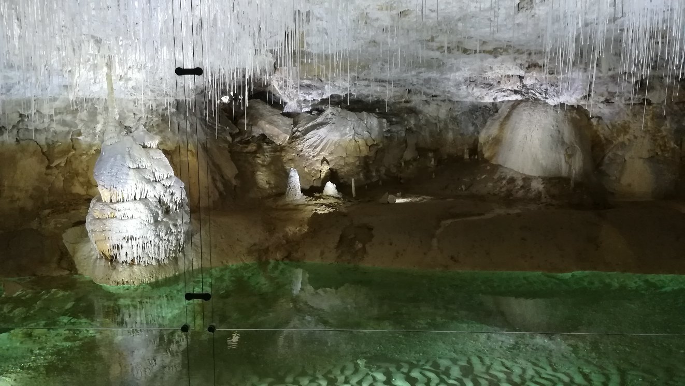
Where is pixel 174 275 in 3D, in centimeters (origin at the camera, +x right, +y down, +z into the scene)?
(-227, 112, 666)

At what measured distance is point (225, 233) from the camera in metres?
7.73

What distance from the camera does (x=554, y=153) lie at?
31.5 feet

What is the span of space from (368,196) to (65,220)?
553 cm

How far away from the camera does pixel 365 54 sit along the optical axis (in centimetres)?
827

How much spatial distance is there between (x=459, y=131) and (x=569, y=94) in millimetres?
2629

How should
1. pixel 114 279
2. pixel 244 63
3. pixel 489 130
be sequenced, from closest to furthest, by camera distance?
pixel 114 279
pixel 244 63
pixel 489 130

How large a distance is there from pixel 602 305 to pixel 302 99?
8.37 m

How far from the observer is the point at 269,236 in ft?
26.1

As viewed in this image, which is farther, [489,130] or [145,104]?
[489,130]

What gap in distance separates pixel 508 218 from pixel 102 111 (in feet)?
22.9

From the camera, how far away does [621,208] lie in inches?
321

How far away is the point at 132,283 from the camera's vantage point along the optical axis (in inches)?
252

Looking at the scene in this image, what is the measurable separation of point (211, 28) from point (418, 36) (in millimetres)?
2997

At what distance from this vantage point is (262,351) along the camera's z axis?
14.9 feet

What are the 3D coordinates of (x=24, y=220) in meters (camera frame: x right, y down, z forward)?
(-5.16, 0.45, 7.99)

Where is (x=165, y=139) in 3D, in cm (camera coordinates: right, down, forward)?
(-310, -94, 863)

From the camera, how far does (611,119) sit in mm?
9984

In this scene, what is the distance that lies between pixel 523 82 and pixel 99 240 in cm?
830

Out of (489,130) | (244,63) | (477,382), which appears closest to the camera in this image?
(477,382)

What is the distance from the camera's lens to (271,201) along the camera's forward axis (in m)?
9.91

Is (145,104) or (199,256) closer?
(199,256)

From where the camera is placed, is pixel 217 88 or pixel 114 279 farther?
pixel 217 88
